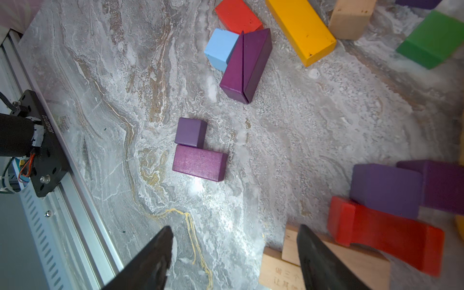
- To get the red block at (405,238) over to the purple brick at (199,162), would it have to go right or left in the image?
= left
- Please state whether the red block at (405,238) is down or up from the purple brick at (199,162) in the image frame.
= down
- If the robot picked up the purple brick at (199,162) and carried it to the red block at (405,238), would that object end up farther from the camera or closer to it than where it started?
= closer
